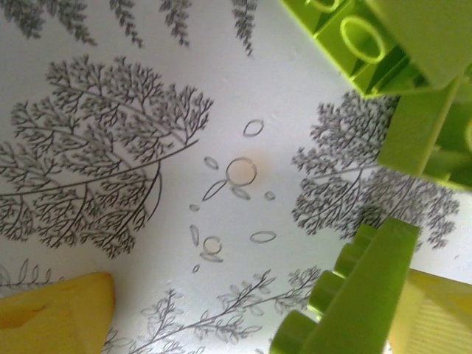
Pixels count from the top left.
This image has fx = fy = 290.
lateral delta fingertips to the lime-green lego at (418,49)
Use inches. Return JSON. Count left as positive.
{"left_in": -1.3}

